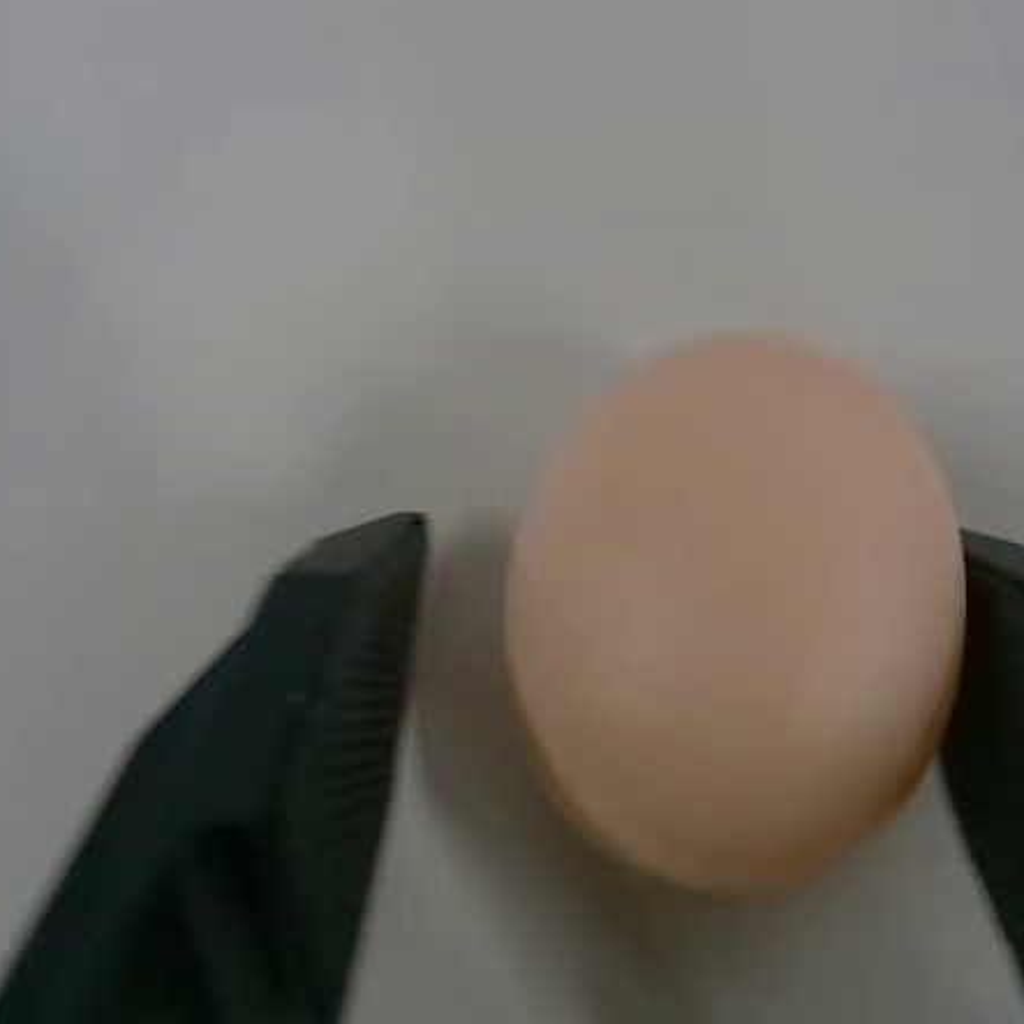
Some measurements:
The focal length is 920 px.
### What gripper opening do I need for the single smooth orange-tan loose egg located at x=736, y=604?
I'd say 0.040 m.

### For this image, determine the depth of the single smooth orange-tan loose egg located at x=736, y=604.
It's 0.076 m away.

